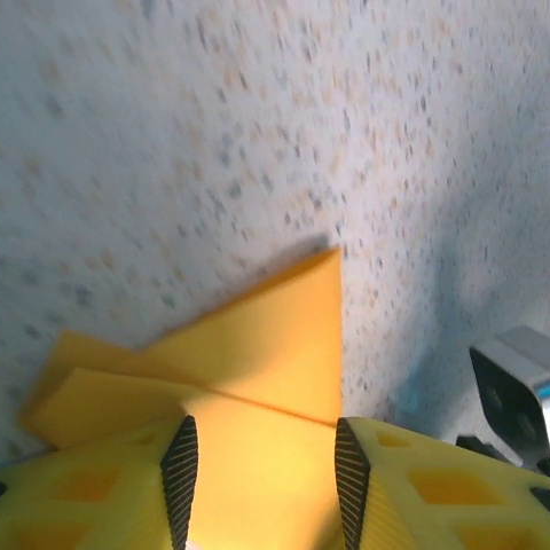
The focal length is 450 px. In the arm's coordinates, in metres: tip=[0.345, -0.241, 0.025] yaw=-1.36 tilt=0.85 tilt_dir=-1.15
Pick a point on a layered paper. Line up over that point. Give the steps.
Layered paper: at (270, 344)
Spot straight below the gripper: (220, 411)
Error right in the picture ≈ 0.017 m
Error up in the picture ≈ 0.011 m
Picture right, in the arm's axes = (cos(yaw), sin(yaw)) = (cos(-1.36), sin(-1.36)) = (0.209, -0.978)
Picture up, in the arm's axes = (-sin(yaw), cos(yaw)) = (0.978, 0.209)
Move = error right × picture right + error up × picture up = 0.017 × (0.209, -0.978) + 0.011 × (0.978, 0.209) = (0.014, -0.014) m
Goal = tip + move = (0.345, -0.241) + (0.014, -0.014) = (0.359, -0.255) m
Length of the move = √(0.014² + (-0.014)²) = 0.01980 m
Lined up to begin with (within 0.02 m)? 0.01980 < 0.02, so yes
